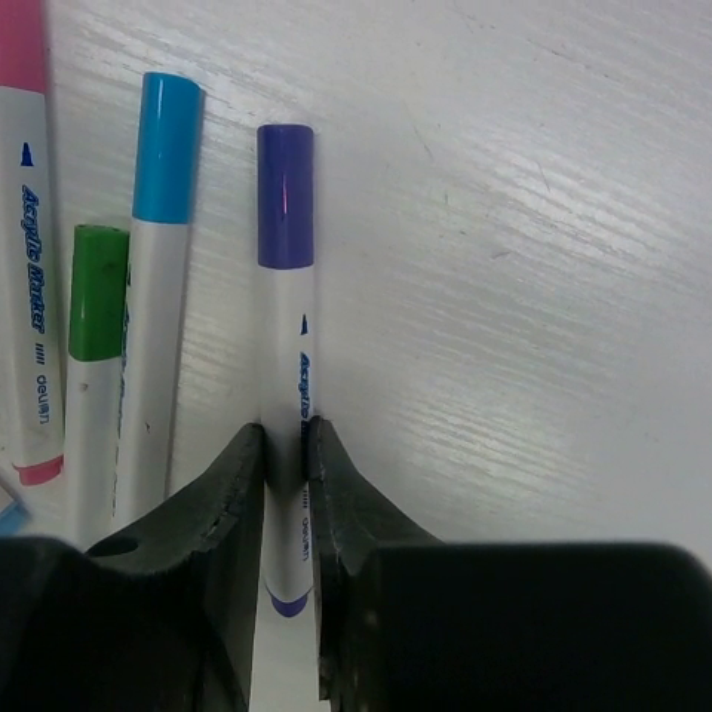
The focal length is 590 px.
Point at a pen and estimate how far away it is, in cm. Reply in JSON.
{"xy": [284, 147], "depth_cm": 12.4}
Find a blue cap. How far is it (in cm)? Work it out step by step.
Location: (172, 100)
Opposite edges: (162, 223), (174, 76)
Span in pixels = sqrt((174 - 162)^2 + (223 - 76)^2) = 147 px
Real span ≈ 3.0 cm
Distance from the camera = focal length * real span / span in pixels = 590 * 3.0 / 147 = 12.0 cm
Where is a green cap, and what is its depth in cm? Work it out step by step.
Location: (100, 260)
Opposite edges: (94, 360), (102, 227)
Span in pixels = sqrt((102 - 94)^2 + (360 - 227)^2) = 133 px
Real span ≈ 3.1 cm
Distance from the camera = focal length * real span / span in pixels = 590 * 3.1 / 133 = 13.8 cm
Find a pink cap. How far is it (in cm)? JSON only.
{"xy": [11, 36], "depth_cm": 12.0}
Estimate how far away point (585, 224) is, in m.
0.13
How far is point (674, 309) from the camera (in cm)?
13.9
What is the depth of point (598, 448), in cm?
14.9
